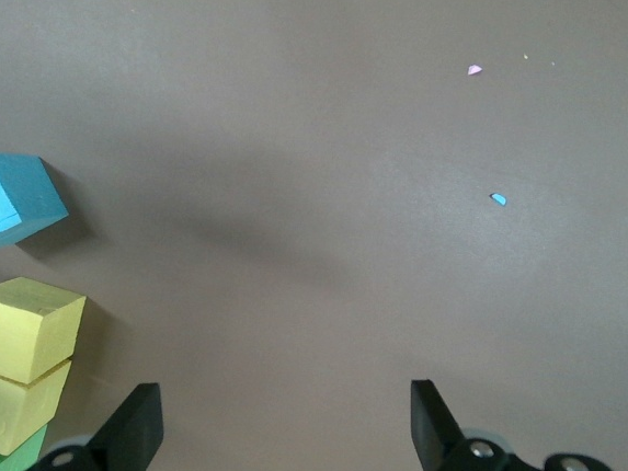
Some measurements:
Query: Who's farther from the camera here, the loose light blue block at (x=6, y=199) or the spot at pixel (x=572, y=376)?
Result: spot at pixel (x=572, y=376)
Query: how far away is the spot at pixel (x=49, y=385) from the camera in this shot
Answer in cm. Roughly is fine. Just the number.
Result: 38
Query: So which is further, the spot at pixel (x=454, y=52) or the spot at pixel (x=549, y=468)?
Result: spot at pixel (x=454, y=52)
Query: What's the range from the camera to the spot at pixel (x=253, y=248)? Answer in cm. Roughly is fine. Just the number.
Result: 37
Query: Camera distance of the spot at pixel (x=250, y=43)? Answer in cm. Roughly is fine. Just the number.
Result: 35
